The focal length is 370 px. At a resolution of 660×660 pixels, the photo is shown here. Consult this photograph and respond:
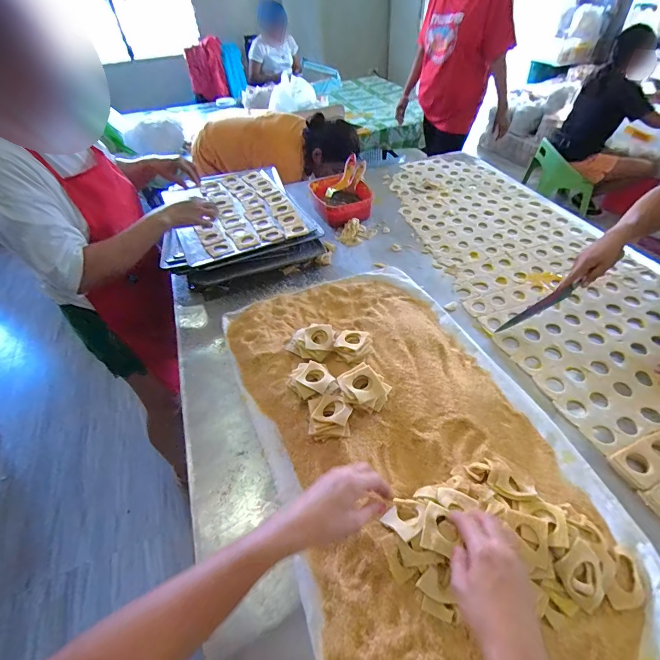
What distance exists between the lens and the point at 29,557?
1.332 metres

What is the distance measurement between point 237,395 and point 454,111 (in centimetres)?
211.8

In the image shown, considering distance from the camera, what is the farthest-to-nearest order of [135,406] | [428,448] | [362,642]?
[135,406]
[428,448]
[362,642]

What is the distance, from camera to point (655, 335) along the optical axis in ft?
2.519

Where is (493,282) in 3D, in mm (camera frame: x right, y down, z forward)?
(403, -116, 901)

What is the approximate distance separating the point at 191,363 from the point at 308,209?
0.789 metres

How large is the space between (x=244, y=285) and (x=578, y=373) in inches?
29.78

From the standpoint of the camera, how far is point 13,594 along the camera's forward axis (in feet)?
4.054

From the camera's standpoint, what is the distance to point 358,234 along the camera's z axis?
1.076 m

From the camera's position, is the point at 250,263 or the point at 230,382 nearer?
the point at 230,382

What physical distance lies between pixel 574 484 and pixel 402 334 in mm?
373

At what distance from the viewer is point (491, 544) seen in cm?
38.0

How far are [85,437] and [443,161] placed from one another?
6.476 ft

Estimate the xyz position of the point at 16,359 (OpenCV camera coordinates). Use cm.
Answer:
(-178.6, 16.9, 208.1)

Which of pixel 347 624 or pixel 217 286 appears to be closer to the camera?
pixel 347 624

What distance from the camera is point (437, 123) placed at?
214.5 cm

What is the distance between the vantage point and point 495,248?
3.324 feet

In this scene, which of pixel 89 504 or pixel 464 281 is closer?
pixel 464 281

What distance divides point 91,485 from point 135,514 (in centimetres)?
25.2

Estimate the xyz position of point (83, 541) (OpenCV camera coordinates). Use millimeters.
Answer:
(-902, 775, 1335)

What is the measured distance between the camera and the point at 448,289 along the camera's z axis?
2.936 ft

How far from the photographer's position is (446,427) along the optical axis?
59.7 cm

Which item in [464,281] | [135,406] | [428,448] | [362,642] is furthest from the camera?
[135,406]
